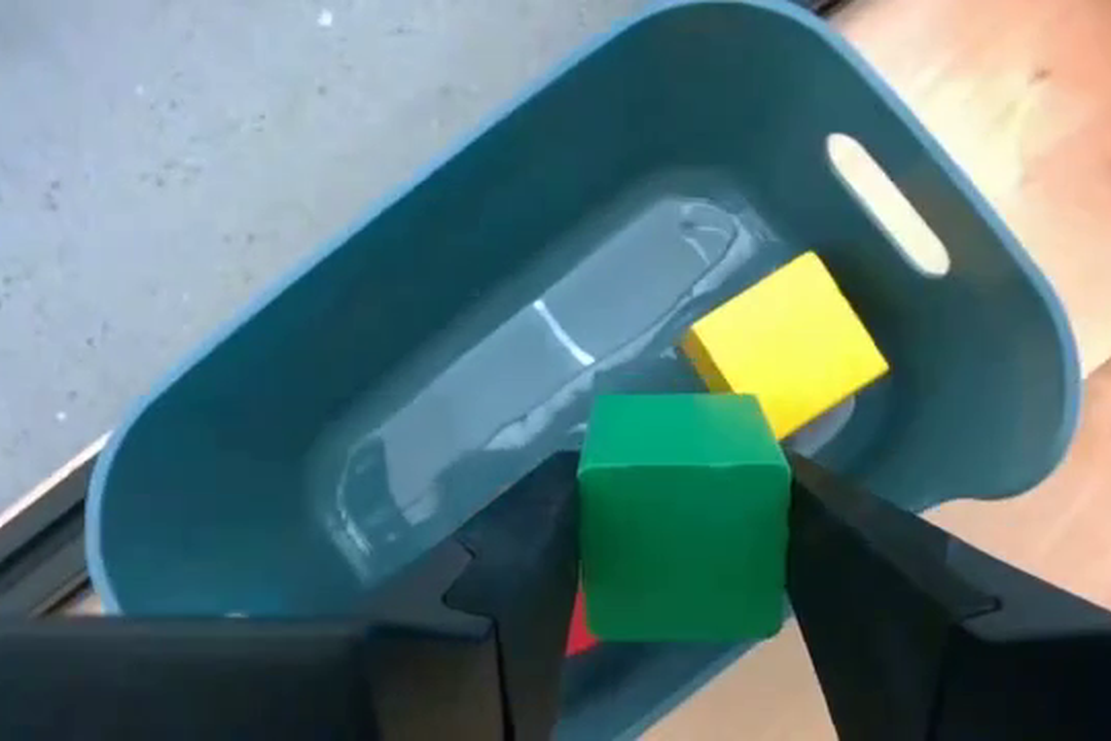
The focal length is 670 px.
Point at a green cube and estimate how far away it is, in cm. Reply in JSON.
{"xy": [686, 515], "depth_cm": 9.2}
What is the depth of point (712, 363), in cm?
13.4
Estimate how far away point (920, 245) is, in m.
0.13
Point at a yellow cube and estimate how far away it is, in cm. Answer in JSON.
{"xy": [786, 348], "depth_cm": 13.3}
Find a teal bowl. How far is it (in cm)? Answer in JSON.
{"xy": [241, 392], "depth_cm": 12.0}
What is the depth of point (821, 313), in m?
0.13
